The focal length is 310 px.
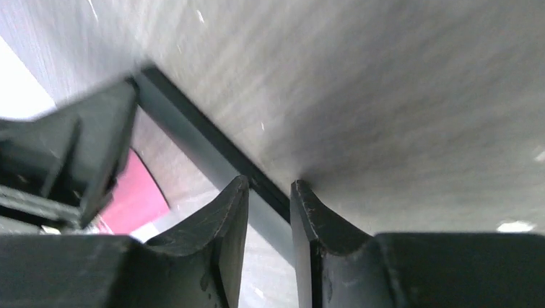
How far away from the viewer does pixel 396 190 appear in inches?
4.28

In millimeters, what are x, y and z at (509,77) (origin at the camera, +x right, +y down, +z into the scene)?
(51, -17, 66)

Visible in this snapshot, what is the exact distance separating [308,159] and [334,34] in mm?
57

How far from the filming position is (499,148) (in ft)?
0.251

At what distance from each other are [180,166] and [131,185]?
10.9 centimetres

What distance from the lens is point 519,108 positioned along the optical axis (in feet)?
0.225

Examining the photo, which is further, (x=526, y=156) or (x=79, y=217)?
(x=79, y=217)

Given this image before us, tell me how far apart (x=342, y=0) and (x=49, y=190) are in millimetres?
184

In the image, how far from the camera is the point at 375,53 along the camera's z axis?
0.085 m

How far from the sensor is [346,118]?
106 millimetres

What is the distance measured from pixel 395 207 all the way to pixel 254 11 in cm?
8.6

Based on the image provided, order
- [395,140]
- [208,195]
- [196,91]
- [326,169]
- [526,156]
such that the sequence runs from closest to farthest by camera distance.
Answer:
[526,156] → [395,140] → [326,169] → [196,91] → [208,195]

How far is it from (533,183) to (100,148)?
0.199m

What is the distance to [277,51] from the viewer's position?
10.9 centimetres

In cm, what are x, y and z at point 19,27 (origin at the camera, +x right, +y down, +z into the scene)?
(-30.7, -15.3, 37.6)

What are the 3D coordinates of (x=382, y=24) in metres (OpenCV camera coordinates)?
(0.028, -0.033, 0.079)

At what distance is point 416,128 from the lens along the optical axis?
89 millimetres

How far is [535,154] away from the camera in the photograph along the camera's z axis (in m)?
0.072

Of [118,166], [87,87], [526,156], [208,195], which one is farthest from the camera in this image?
[87,87]

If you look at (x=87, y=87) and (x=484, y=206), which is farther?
(x=87, y=87)

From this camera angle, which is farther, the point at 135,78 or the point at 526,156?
the point at 135,78

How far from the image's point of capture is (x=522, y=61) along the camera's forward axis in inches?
2.49

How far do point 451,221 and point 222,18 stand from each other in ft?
0.354
